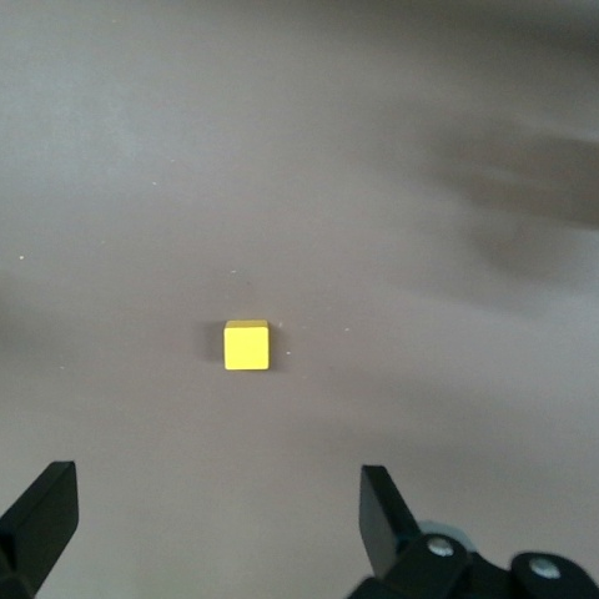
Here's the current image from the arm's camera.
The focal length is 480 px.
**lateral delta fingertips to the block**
Right: 0.3 centimeters

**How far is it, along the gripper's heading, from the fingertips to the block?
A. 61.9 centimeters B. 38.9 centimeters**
B. 38.9 centimeters

